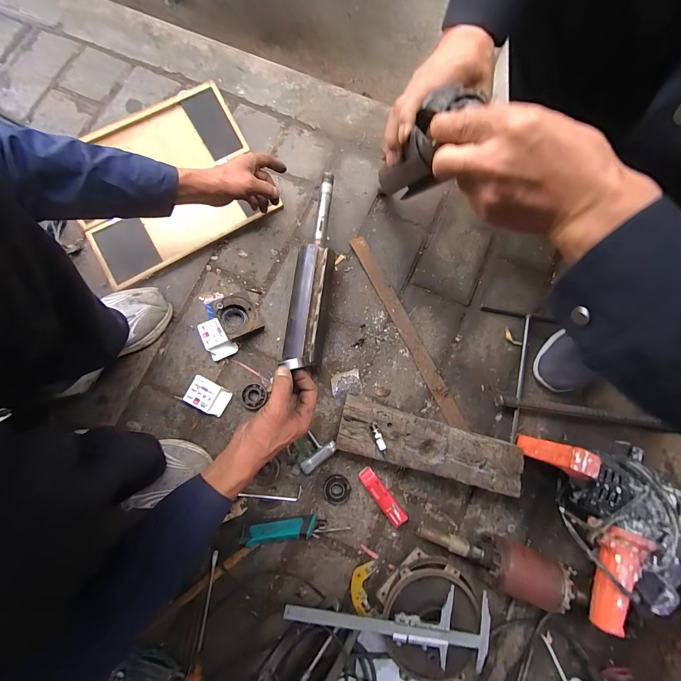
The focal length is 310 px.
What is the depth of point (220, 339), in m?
0.56
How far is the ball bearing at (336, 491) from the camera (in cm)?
53.5
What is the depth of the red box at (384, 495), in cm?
53.2
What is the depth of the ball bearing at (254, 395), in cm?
55.7
